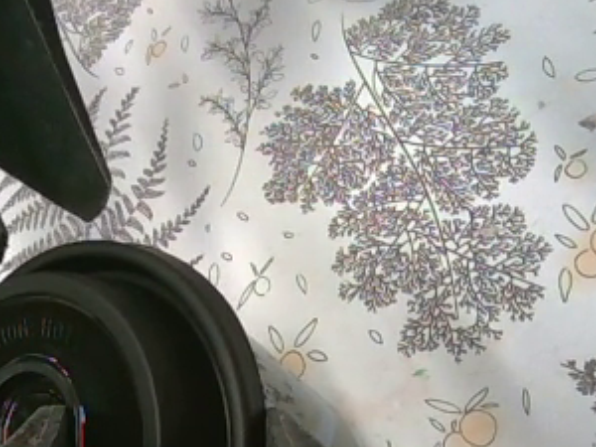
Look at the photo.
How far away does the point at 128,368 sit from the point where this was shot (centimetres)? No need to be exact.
13 centimetres

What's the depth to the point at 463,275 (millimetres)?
235 millimetres

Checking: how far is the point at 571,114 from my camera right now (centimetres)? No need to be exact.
24 centimetres

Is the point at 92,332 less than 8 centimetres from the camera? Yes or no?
No

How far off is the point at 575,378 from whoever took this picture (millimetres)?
209 millimetres

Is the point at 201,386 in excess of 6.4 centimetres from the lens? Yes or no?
Yes

